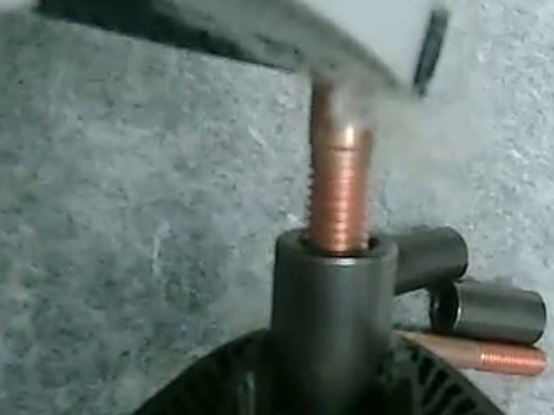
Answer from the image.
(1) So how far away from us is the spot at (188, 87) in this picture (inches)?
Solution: 9.6 inches
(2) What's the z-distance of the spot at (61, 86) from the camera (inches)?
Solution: 8.9 inches
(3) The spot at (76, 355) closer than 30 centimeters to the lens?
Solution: Yep
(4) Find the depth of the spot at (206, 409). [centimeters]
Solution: 10.6 centimeters
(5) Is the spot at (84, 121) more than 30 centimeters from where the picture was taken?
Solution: Nope
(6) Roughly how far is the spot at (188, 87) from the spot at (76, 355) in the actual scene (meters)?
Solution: 0.095 meters
